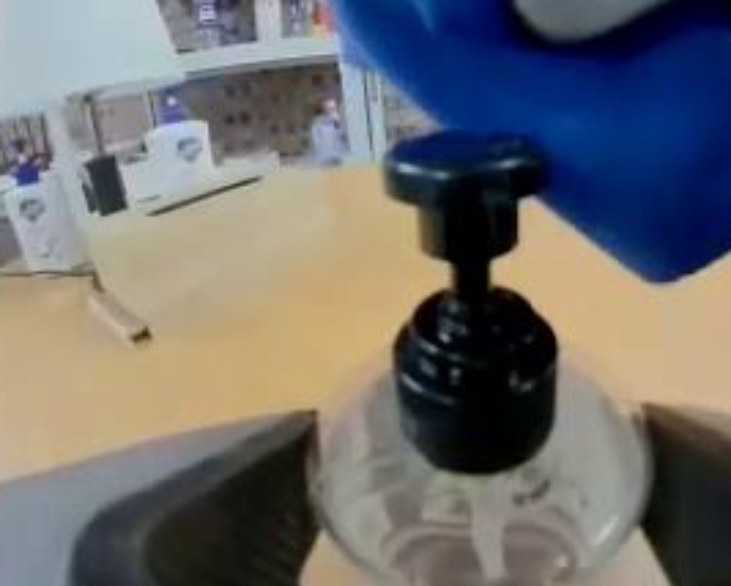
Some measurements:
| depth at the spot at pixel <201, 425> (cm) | 25.5 |
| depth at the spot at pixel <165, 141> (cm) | 53.2 |
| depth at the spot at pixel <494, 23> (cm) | 7.7 |
